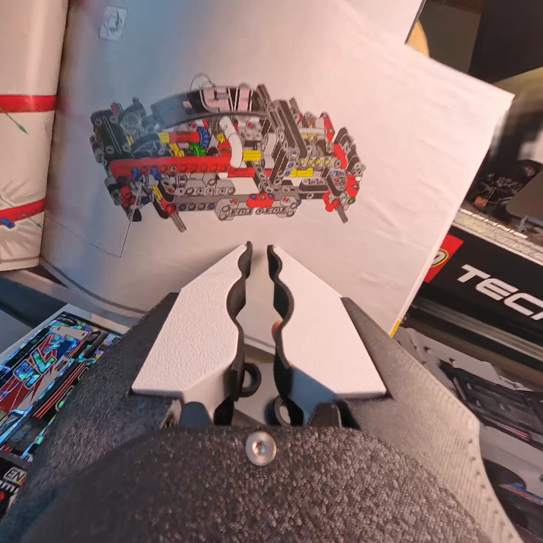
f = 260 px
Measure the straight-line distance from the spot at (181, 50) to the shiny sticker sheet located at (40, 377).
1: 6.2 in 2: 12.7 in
2
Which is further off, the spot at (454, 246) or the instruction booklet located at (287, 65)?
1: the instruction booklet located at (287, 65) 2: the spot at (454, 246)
2
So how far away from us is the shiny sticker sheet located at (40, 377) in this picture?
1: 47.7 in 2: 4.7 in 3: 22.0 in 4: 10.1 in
4
